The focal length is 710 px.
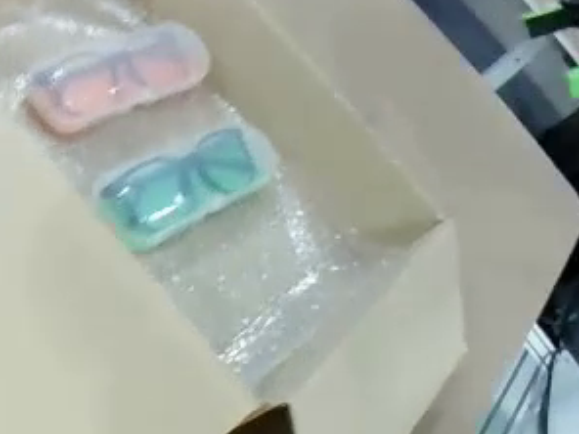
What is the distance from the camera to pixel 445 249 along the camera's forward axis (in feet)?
1.739

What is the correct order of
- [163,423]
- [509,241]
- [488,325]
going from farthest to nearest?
[509,241], [488,325], [163,423]

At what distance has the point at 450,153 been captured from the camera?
804mm

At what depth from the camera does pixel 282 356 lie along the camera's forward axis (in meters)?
0.458

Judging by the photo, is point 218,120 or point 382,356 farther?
point 218,120

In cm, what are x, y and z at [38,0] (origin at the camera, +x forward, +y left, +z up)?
(52.3, 19.4, 17.7)

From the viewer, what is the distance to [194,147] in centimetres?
53.2

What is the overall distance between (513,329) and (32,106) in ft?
1.679

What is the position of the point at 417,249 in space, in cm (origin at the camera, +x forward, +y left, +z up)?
(50.9, -9.3, -2.2)

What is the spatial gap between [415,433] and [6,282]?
14.04 inches

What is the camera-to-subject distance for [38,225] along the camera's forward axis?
1.173 ft

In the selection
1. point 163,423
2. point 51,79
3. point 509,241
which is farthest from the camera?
point 509,241

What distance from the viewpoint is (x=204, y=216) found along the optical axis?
516 mm

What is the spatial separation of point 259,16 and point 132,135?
0.143 meters

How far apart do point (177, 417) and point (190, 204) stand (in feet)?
0.627

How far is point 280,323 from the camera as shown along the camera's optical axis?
0.505 meters

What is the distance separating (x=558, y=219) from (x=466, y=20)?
2.867m

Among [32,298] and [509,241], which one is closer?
[32,298]

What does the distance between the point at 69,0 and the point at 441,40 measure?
0.564m

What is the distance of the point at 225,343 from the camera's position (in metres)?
0.476

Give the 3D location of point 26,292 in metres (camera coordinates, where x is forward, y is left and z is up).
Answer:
(0.350, 0.136, -0.037)

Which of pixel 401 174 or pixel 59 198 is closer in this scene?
pixel 59 198

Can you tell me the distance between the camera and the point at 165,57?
0.571 m
